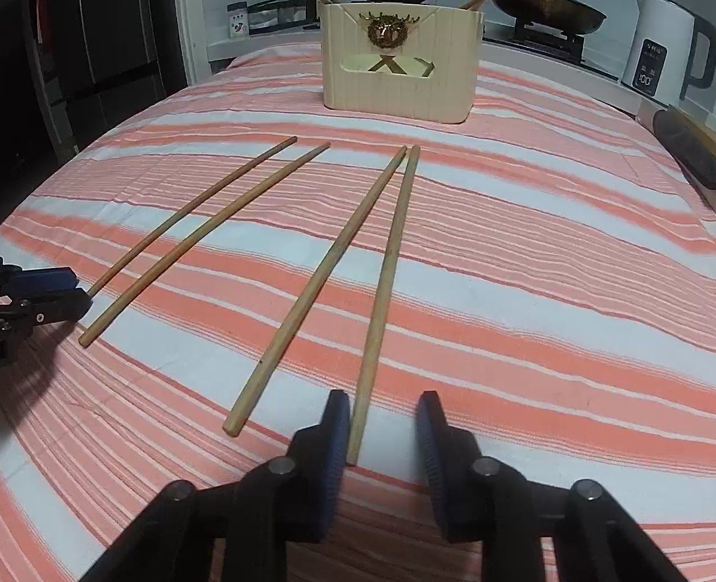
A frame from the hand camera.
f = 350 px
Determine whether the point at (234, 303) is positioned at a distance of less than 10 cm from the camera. no
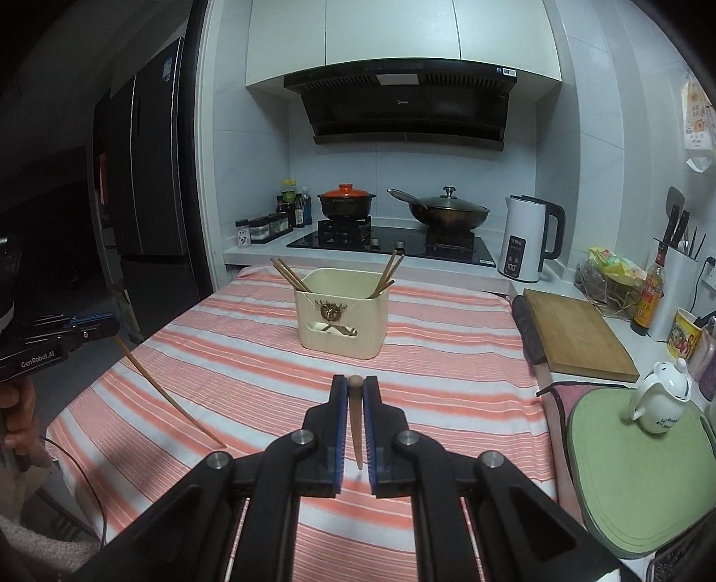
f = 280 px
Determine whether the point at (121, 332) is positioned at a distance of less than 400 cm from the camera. yes
